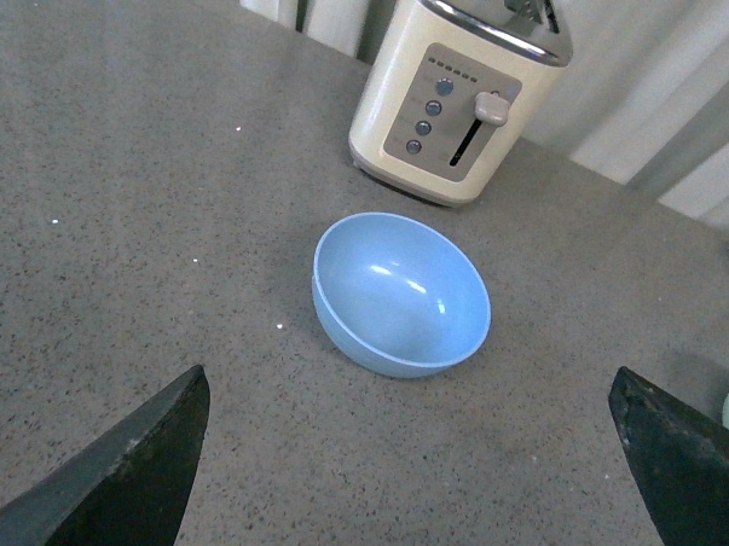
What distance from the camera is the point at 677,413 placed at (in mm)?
83

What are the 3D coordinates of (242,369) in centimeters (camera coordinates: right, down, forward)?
(-8.0, 6.3, 31.5)

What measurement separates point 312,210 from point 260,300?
0.400 feet

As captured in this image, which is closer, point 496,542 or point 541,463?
point 496,542

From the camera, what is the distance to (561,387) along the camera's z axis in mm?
402

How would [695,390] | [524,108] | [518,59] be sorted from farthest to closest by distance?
[695,390] → [524,108] → [518,59]

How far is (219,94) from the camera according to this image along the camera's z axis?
0.53 metres

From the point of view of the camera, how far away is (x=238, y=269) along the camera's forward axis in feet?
1.22

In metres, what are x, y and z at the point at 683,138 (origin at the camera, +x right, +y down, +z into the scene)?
(0.439, -0.185, 0.666)

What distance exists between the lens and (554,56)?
388mm

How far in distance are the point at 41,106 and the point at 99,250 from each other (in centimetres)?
18.0

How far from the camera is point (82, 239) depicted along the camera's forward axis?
34.0 cm

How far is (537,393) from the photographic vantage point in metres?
0.39

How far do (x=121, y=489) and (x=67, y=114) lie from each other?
457 mm

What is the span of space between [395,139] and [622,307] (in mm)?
299

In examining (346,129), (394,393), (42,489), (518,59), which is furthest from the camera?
(346,129)

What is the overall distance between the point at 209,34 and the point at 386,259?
0.42 m

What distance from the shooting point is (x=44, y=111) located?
0.42 meters

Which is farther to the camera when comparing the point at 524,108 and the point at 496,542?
the point at 524,108

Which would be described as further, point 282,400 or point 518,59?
point 518,59

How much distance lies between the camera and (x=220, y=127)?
0.49 meters

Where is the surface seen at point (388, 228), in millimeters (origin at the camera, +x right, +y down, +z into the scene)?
(19, -35, 389)

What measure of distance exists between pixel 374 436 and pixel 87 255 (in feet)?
0.77
